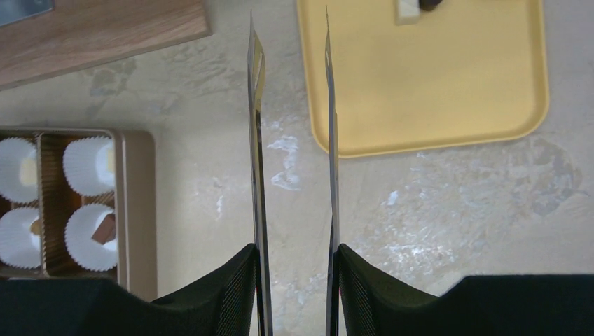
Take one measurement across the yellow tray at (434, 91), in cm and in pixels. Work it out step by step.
Physical span: about 22.5 cm
Edge pixels: (305, 80), (546, 62)
Apparent span = sqrt((546 - 305)^2 + (80 - 62)^2) = 242 px
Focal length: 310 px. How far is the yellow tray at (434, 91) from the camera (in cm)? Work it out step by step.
Depth = focal length * physical span / apparent span = 310 * 22.5 / 242 = 28.8 cm
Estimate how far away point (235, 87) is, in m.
0.329
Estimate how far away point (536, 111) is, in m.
0.286
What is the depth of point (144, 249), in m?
0.333
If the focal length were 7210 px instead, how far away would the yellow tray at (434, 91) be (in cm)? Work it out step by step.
Depth = focal length * physical span / apparent span = 7210 * 22.5 / 242 = 670.4 cm
